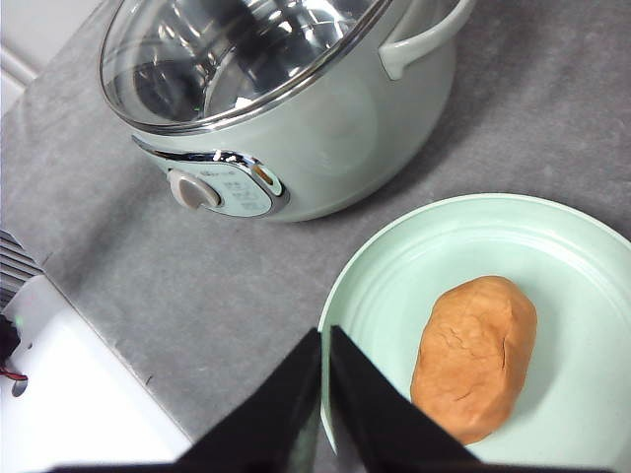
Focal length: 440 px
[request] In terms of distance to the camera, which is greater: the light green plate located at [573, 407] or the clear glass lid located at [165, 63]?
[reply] clear glass lid
